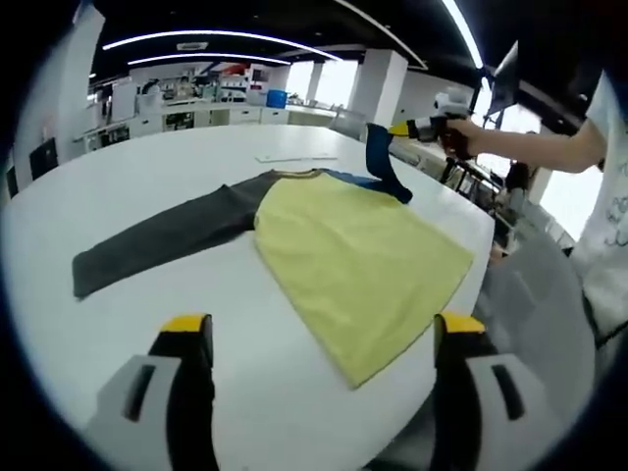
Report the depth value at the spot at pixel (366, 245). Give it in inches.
12.5 in from the camera.

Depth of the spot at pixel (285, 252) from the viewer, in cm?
Depth: 26.8 cm.

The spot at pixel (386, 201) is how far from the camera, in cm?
That's 46.5 cm.

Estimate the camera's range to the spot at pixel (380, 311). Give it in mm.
About 223 mm from the camera.

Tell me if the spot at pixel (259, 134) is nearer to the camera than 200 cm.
yes

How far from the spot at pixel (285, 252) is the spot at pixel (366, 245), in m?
0.126 m

